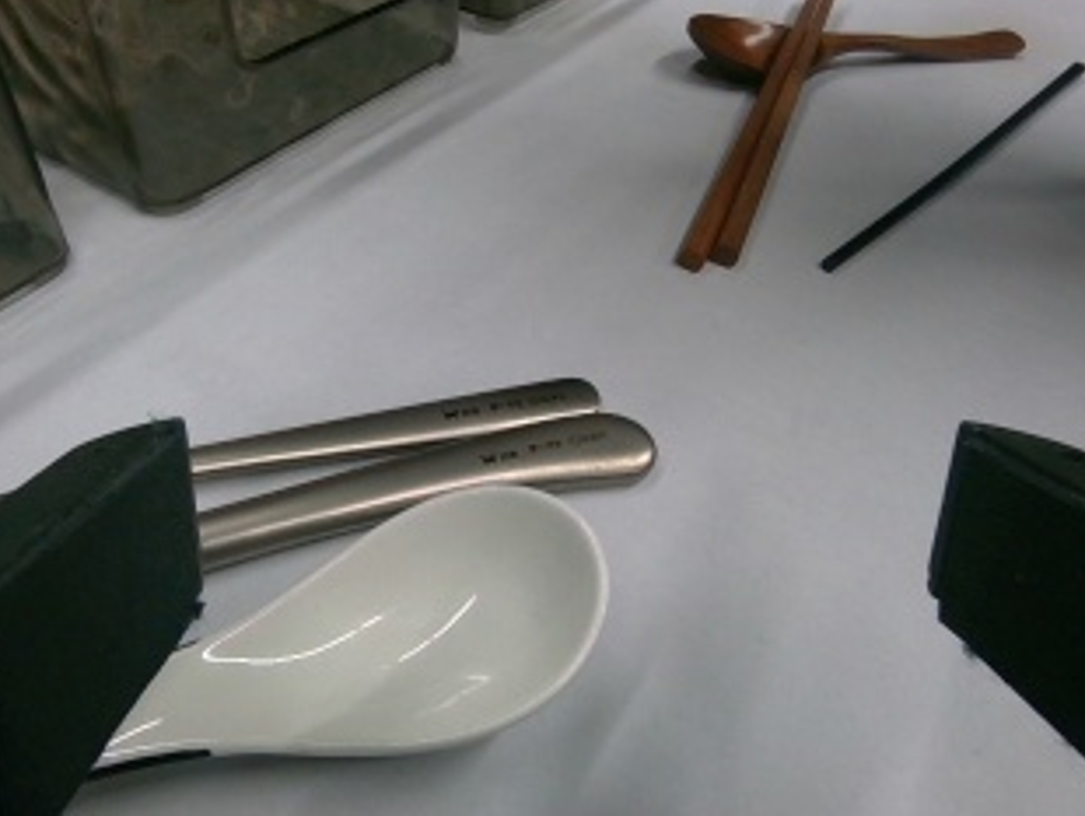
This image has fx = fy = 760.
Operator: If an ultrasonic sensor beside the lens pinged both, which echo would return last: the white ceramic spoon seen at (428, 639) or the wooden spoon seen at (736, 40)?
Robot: The wooden spoon.
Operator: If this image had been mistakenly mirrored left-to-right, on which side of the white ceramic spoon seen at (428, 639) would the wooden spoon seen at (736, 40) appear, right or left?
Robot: Left.
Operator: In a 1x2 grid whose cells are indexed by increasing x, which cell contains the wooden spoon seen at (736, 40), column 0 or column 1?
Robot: Column 1.
